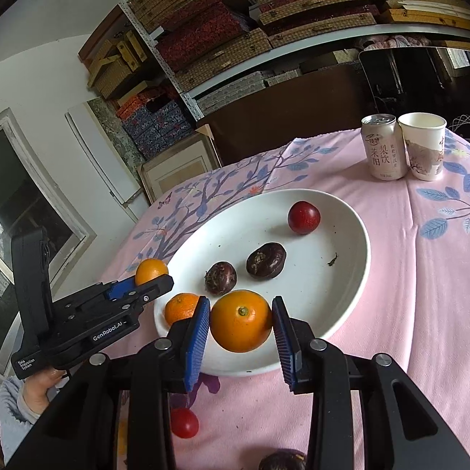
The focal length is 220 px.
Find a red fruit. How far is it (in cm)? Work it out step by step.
Position in the image: (303, 214)
Opposite edges: (289, 210), (317, 226)
Apparent span = sqrt((317 - 289)^2 + (226 - 210)^2) = 32 px
Real span ≈ 3.8 cm
Depth = focal length * real span / apparent span = 220 * 3.8 / 32 = 26.1 cm
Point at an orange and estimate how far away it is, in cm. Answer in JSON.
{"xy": [240, 317], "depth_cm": 10.6}
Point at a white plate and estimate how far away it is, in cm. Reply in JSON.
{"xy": [321, 294], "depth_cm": 19.8}
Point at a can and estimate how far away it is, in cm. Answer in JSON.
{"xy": [381, 132], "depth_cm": 22.2}
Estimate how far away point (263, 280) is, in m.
0.247
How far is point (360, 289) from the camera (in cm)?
15.1
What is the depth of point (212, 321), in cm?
11.2
